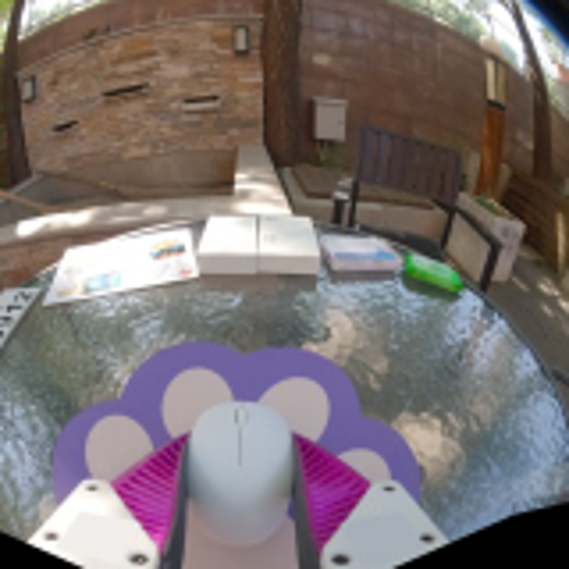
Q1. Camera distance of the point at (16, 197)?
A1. Around 189.1 centimetres.

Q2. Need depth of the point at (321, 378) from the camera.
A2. That's 25.9 centimetres.

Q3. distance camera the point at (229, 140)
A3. Maybe 272.5 centimetres.

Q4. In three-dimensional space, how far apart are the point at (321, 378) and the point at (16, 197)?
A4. The distance is about 301.0 centimetres.

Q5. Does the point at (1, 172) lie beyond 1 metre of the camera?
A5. yes

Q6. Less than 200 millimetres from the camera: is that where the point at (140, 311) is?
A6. no

